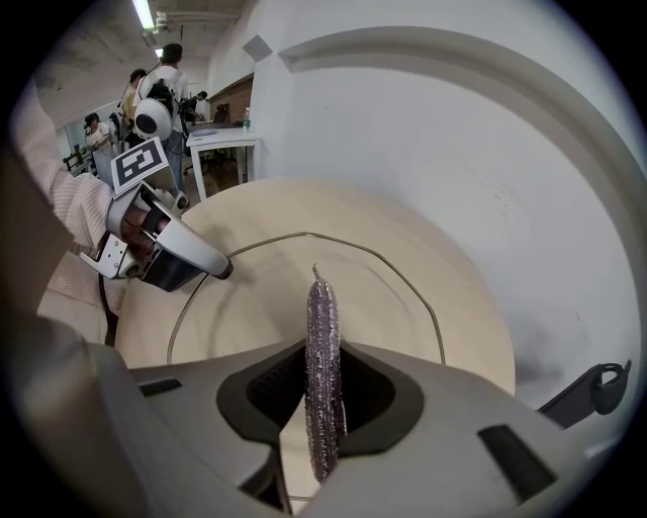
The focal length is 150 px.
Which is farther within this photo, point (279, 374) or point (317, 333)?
point (317, 333)

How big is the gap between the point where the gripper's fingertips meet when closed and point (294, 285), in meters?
0.15

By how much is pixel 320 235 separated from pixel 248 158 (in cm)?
162.7

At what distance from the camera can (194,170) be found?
83.8 centimetres

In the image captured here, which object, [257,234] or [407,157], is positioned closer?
[257,234]

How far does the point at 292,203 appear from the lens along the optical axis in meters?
0.42

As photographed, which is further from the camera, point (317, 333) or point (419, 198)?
point (419, 198)

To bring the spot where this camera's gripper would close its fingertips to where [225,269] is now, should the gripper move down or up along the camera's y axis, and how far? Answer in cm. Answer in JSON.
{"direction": "up", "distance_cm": 4.2}

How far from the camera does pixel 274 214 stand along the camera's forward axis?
14.34 inches

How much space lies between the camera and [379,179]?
718 millimetres

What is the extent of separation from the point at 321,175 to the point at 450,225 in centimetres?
85.8

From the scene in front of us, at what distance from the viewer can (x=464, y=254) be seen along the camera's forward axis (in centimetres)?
50.7

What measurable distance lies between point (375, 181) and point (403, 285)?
2.127 ft

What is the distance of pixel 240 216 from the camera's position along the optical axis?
0.33 m

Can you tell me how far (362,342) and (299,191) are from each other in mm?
465

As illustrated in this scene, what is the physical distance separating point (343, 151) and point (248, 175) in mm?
1316

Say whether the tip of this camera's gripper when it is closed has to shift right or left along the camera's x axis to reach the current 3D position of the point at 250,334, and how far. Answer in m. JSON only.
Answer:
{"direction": "left", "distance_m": 0.094}

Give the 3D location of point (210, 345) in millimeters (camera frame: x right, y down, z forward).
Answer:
(-149, 110, 154)

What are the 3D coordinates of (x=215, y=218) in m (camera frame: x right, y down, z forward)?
(-0.260, -0.100, 0.308)

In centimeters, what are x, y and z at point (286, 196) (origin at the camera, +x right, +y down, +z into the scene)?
(-12.0, -19.4, 43.8)

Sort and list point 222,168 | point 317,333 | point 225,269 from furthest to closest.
point 222,168, point 225,269, point 317,333

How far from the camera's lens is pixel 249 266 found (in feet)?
0.83

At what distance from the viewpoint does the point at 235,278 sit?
0.23m

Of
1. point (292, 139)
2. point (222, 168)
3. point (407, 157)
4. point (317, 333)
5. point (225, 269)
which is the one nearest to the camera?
point (317, 333)

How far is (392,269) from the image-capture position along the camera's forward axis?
1.091 feet

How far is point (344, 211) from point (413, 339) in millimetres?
379

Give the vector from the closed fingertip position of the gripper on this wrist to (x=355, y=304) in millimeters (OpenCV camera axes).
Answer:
(57, 22, 146)
